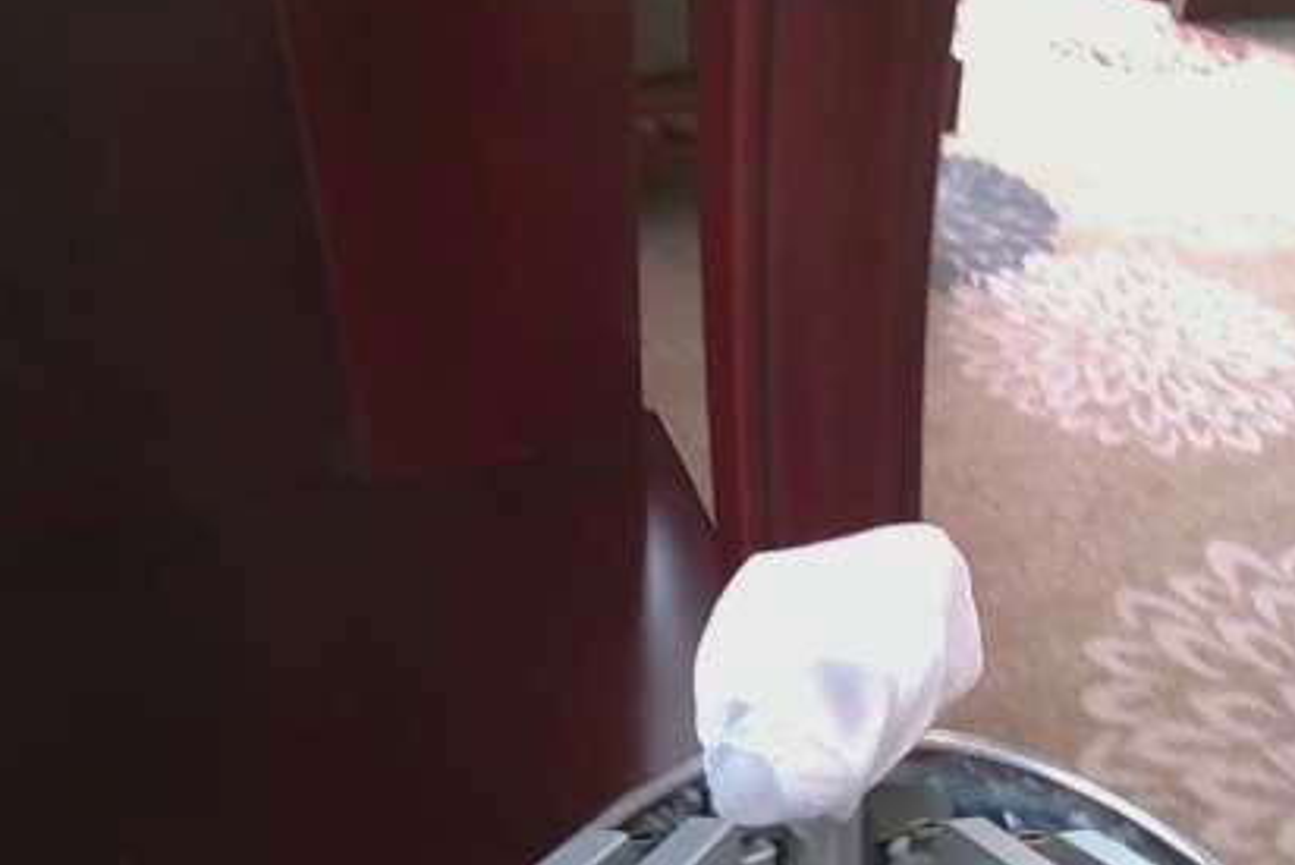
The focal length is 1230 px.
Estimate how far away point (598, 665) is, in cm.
64.2
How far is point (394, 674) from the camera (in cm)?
63.0
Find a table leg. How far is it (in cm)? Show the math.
Position in the image: (818, 139)
Endpoints: (699, 159), (938, 167)
Size in pixels = √((938 − 699)² + (167 − 159)²) = 239 px
Physical size ≈ 7.0 cm
Distance = focal length × physical size / size in pixels = 1230 × 7.0 / 239 = 36.0 cm
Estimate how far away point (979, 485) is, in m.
0.892
